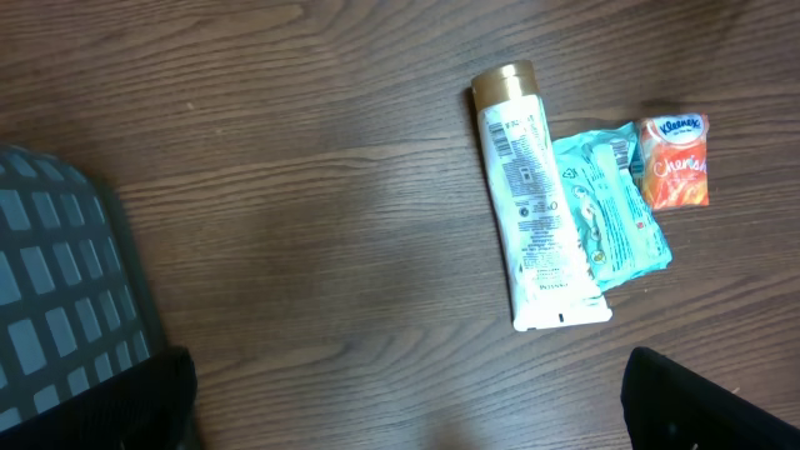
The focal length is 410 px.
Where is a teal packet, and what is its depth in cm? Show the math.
Position in the image: (623, 241)
Endpoints: (591, 131), (633, 278)
Span in the image = √((633 − 591)² + (278 − 131)²) = 153 px
True span ≈ 12.3 cm
Depth = focal length × true span ÷ span in the image = 410 × 12.3 ÷ 153 = 33.0 cm
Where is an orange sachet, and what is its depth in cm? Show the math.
Position in the image: (673, 175)
Endpoints: (670, 116), (670, 206)
Span in the image = 206 − 116 = 90 px
True span ≈ 7.0 cm
Depth = focal length × true span ÷ span in the image = 410 × 7.0 ÷ 90 = 31.9 cm
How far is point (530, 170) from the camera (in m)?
0.300
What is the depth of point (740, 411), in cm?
6.4
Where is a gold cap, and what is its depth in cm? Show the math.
Position in the image: (504, 83)
Endpoints: (474, 93), (533, 74)
Span in the image = √((533 − 474)² + (93 − 74)²) = 62 px
True span ≈ 4.5 cm
Depth = focal length × true span ÷ span in the image = 410 × 4.5 ÷ 62 = 29.8 cm
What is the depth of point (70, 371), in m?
0.211
